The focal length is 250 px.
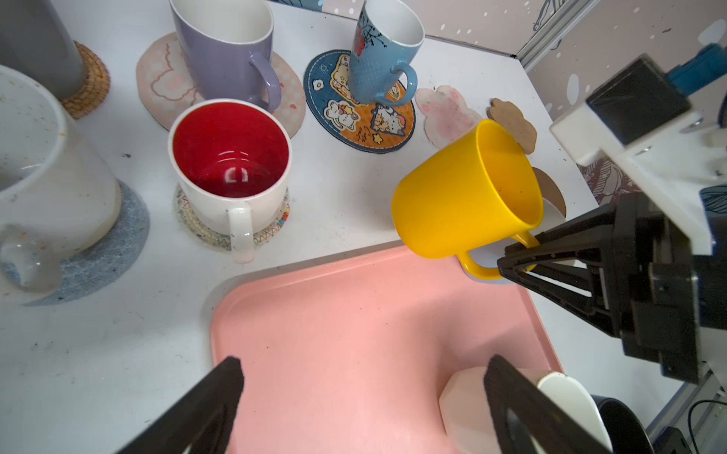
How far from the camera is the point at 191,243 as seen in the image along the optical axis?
23.5 cm

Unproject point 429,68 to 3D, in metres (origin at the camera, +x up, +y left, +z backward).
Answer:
(0.276, -0.130, -0.489)

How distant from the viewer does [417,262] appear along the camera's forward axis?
1.044 ft

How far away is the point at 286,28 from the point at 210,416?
453 mm

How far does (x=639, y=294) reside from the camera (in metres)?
0.143

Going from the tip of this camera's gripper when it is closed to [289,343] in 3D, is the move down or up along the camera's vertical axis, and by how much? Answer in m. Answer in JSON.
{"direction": "down", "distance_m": 0.054}

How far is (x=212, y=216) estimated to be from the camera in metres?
0.198

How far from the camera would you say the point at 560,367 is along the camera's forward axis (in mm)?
331

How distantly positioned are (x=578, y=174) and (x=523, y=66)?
33.3 cm

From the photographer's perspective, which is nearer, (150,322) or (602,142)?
(602,142)

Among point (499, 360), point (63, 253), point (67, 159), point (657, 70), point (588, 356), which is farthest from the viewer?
point (588, 356)

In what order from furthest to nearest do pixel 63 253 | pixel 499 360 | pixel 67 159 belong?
pixel 63 253 → pixel 67 159 → pixel 499 360

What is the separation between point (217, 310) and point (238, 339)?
0.102 feet

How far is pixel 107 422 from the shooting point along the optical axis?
17.7 centimetres

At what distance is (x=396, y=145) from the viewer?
0.379 meters

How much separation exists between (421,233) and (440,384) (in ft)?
0.564

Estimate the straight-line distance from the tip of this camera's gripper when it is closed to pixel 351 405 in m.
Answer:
0.176

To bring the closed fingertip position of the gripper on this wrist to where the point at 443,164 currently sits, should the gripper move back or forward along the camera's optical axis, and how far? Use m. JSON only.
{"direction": "forward", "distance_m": 0.095}

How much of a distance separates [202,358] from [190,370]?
11mm

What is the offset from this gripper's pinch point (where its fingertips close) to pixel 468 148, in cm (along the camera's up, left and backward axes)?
(9.8, -7.4, -8.2)

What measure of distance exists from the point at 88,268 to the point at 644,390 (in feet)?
2.338

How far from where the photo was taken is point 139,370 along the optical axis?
19.2 centimetres

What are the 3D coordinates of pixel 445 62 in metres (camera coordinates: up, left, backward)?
(0.303, -0.169, -0.518)

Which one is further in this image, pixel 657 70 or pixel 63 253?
pixel 63 253

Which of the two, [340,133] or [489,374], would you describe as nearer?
[489,374]

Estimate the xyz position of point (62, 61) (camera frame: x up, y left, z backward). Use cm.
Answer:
(12.9, 25.6, -21.7)

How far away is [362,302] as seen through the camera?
0.273m
